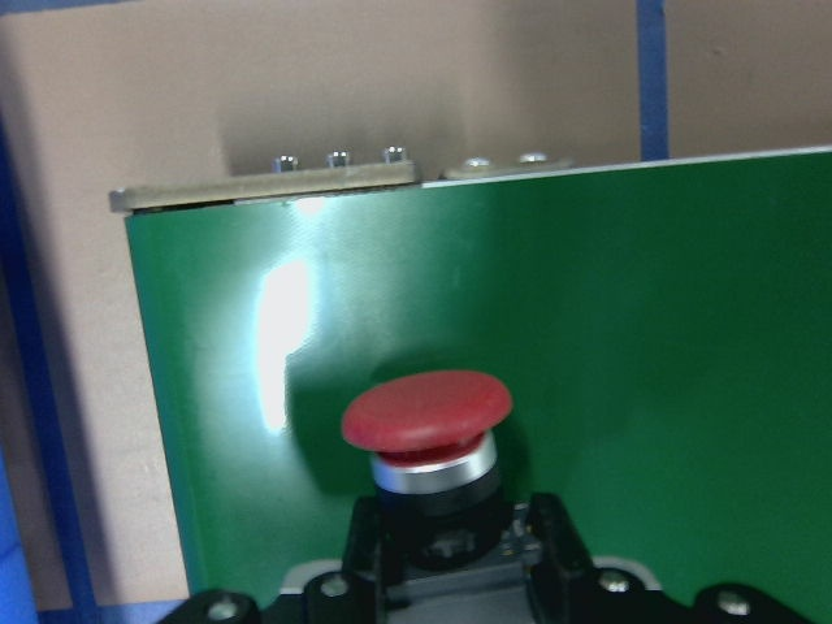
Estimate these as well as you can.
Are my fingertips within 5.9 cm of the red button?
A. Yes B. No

A

